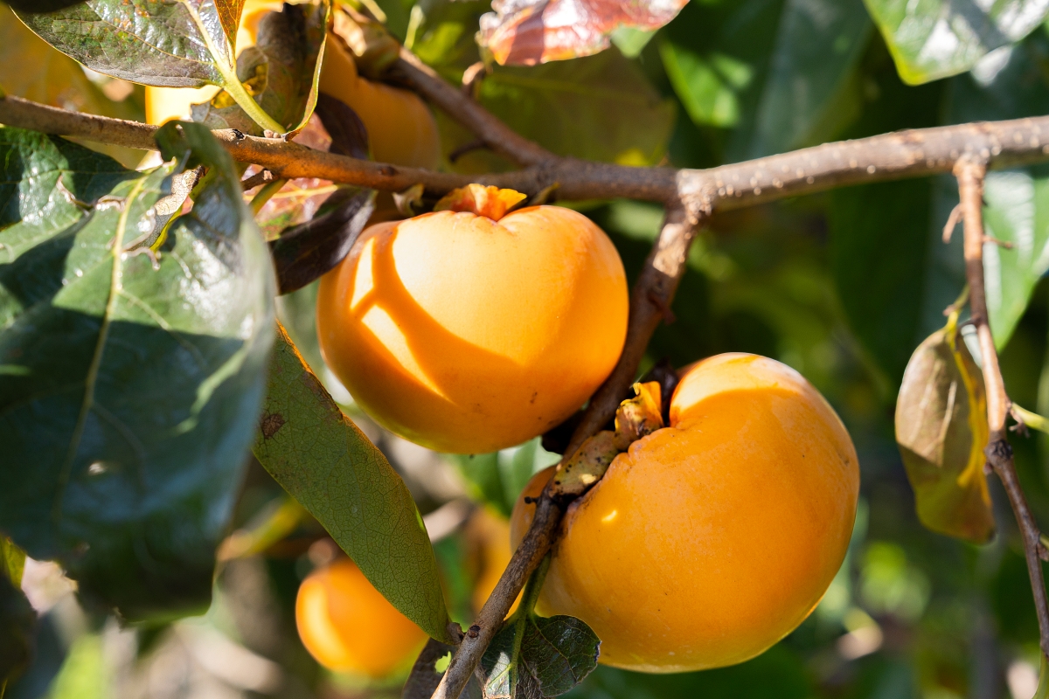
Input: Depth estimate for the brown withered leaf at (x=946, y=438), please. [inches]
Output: Roughly 10.4 inches.
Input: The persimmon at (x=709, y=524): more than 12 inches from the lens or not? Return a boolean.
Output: false
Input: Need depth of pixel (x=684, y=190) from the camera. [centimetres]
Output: It's roughly 27.7 centimetres from the lens.
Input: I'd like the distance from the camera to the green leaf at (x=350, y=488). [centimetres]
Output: Looks like 22.0 centimetres.
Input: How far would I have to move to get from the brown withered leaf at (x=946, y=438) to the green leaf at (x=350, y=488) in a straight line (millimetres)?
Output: That's roughly 151 millimetres.
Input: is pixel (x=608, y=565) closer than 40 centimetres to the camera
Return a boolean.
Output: true
